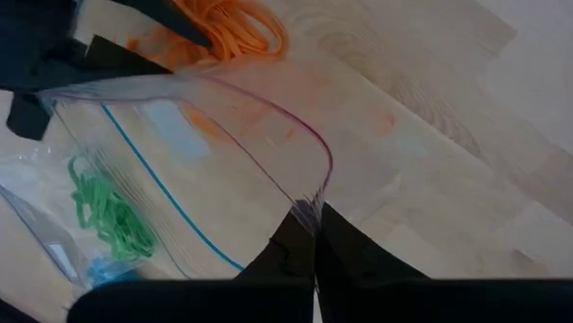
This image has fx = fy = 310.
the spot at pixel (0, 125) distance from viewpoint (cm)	33
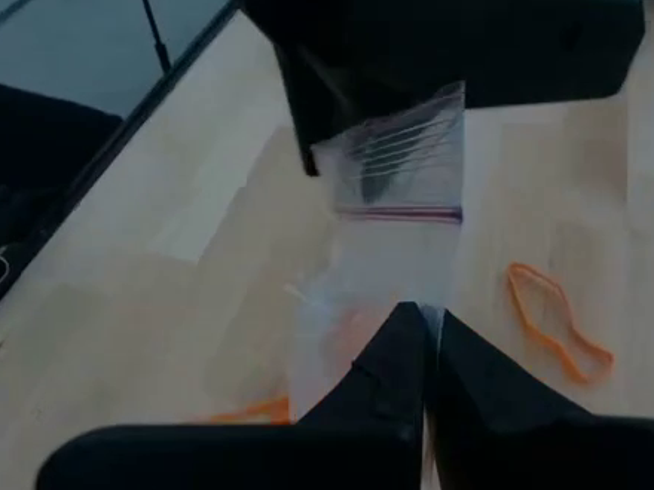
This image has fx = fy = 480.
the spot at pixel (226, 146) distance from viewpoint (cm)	39
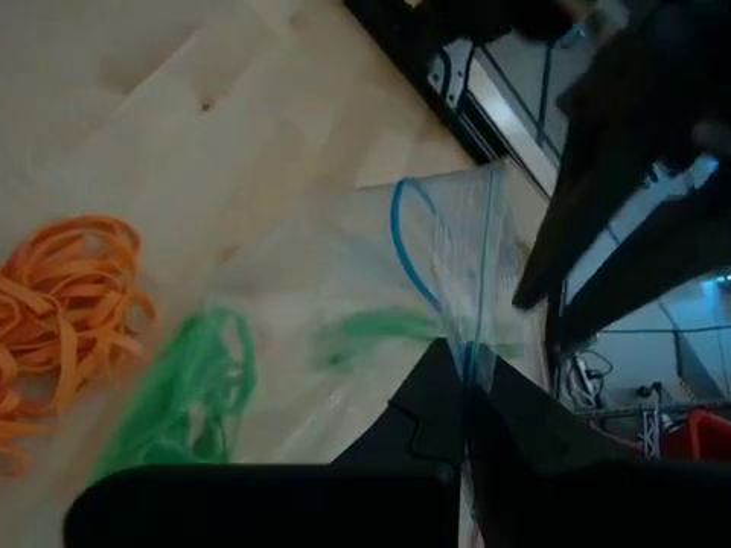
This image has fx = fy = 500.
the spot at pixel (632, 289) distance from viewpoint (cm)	13
